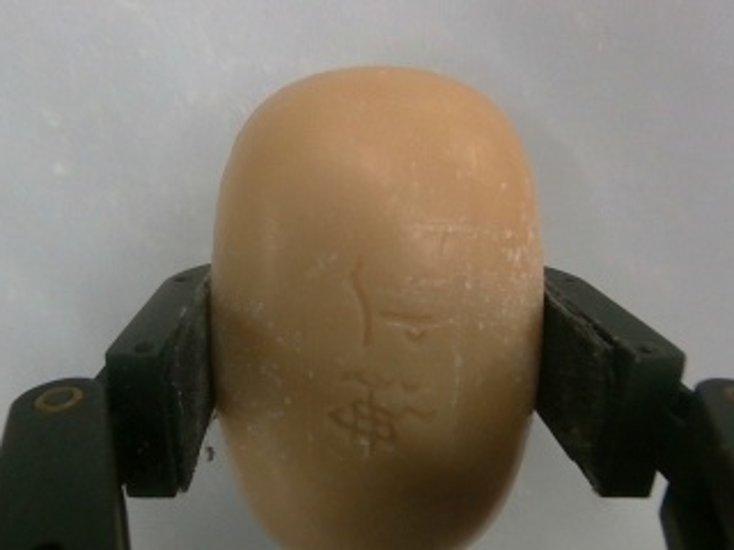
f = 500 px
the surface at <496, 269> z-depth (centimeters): 7.9
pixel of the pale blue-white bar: no pale blue-white bar in this image
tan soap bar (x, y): <379, 310>
